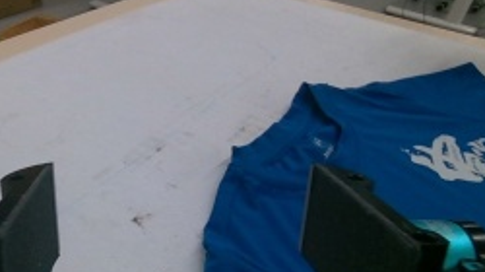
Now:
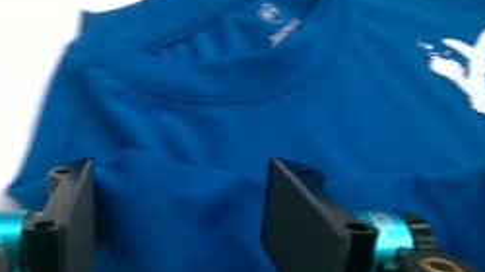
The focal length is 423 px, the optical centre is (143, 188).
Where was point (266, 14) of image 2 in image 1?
[317, 143]
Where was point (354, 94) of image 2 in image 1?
[375, 177]
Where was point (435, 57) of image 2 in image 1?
[412, 155]
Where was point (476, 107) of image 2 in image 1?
[443, 178]
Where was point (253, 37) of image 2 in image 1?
[314, 156]
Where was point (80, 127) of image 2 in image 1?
[246, 204]
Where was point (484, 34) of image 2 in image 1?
[435, 140]
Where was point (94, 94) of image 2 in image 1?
[248, 188]
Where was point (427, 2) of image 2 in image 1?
[399, 128]
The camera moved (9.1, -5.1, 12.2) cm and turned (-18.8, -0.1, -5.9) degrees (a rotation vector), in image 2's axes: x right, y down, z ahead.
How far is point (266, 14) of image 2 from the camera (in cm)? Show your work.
Same point in image 1: (317, 143)
Lens distortion: small
Corrected for the turn = (317, 143) rotated by (18.8, 0.1, 5.9) degrees = (345, 13)
Disparity in x = 345 − 266 = 79 px
Pixels from centre = 345 − 143 = 202 px
Depth = (focal length × move right − pixels from centre × move ahead) ÷ disparity = (423 × 9.1 − 202 × 12.2) ÷ 79 = (3849.3 − 2464.4) ÷ 79 = 1384.9 ÷ 79 = 17.5 cm
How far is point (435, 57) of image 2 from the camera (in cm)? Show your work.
Same point in image 1: (412, 155)
Lens distortion: small
Corrected for the turn = (412, 155) rotated by (18.8, 0.1, 5.9) degrees = (442, 38)
Disparity in y = 38 − 57 = -19 px
Pixels from centre = 38 − 188 = -150 px
Depth = (focal length × move down − pixels from centre × move ahead) ÷ disparity = (423 × (-5.1) − (-150) × 12.2) ÷ (-19) = (-2157.3 − (-1830)) ÷ (-19) = -327.3 ÷ (-19) = 17.2 cm
